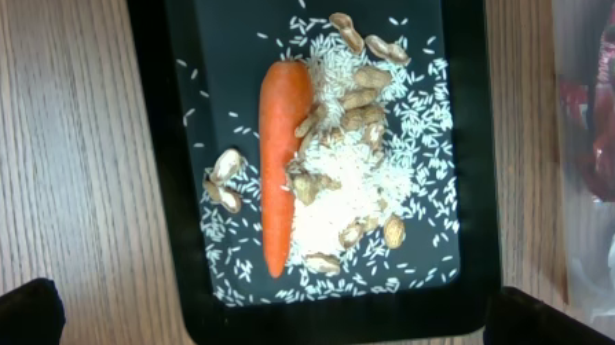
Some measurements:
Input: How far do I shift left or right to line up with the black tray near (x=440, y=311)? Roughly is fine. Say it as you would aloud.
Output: Eleven centimetres to the right.
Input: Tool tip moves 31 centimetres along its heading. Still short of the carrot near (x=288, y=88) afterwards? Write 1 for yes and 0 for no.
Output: 0
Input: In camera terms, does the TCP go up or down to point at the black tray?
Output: Down.
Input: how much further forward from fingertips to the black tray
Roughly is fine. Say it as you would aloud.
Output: Fifteen centimetres.
